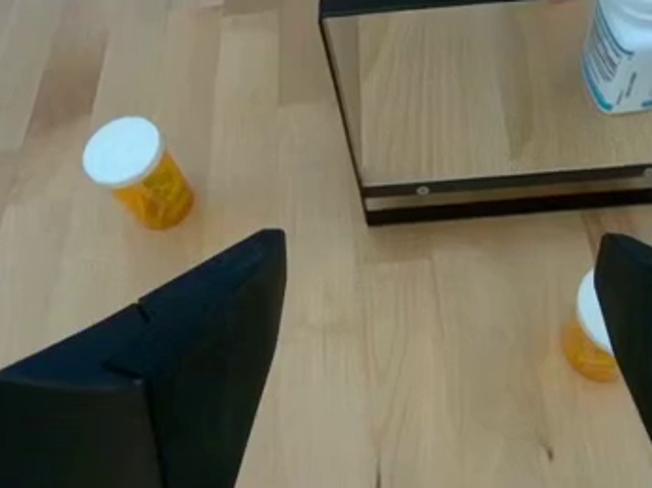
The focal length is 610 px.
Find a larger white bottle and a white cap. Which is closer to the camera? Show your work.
Larger white bottle: at (639, 29), depth ≈ 30.8 cm
White cap: at (125, 149), depth ≈ 34.7 cm
Comparison: 30.8 < 34.7
Closer to the camera: larger white bottle
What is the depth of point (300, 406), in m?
0.33
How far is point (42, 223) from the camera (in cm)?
40.3
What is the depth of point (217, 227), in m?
0.39
